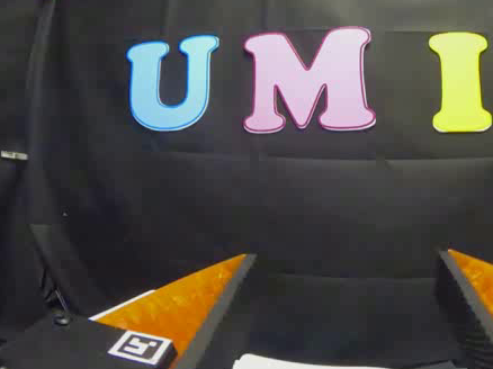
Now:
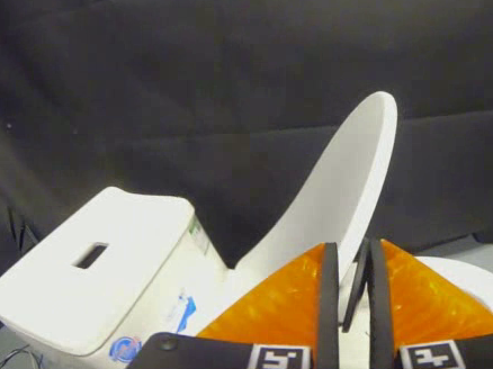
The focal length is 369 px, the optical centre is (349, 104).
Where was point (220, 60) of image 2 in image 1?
[252, 218]
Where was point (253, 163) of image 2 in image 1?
[267, 298]
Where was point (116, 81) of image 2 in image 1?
[167, 215]
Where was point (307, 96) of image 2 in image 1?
[317, 255]
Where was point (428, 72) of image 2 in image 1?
[418, 247]
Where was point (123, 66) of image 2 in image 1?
[174, 206]
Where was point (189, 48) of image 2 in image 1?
[229, 205]
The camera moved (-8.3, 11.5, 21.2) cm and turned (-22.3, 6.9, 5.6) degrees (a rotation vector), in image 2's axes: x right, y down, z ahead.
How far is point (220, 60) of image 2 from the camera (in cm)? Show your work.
Match in image 1: (252, 218)
Lens distortion: too large to triangulate
Estimated depth ≈ 72.3 cm
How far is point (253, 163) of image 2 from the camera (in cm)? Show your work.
Match in image 1: (267, 298)
Lens distortion: too large to triangulate
Estimated depth ≈ 80.2 cm
